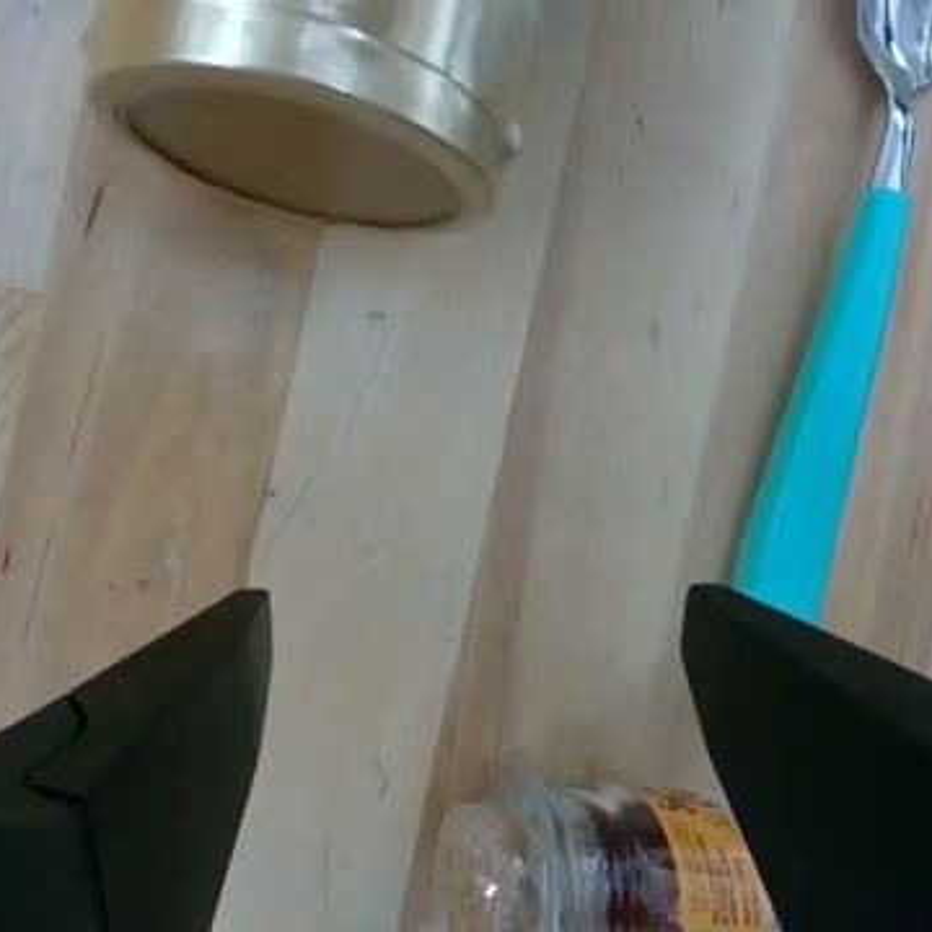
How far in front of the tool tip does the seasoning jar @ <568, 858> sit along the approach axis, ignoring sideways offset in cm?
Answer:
Estimated 1.4 cm.
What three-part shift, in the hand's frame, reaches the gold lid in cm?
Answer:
I'd say 2.6 cm left, 6.3 cm up and 3.5 cm forward.
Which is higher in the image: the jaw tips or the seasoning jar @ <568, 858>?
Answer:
In the image, the jaw tips appear higher than the seasoning jar @ <568, 858>.
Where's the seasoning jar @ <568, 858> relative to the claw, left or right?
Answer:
Right!
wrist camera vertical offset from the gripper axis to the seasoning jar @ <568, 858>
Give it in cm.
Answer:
5.4 cm down in the tool frame.
